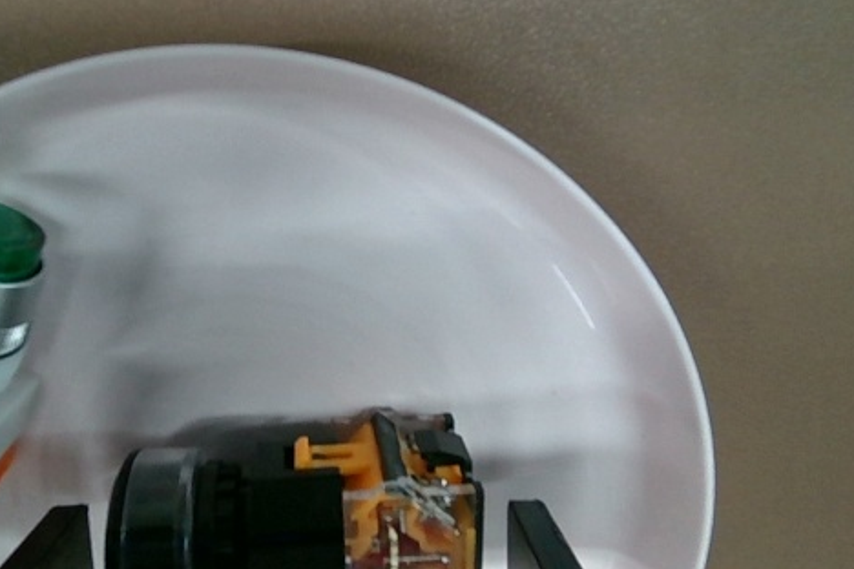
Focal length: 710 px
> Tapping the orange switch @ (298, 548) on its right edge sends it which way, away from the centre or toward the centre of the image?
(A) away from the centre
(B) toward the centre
A
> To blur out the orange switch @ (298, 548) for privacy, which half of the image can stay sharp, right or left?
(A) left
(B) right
B
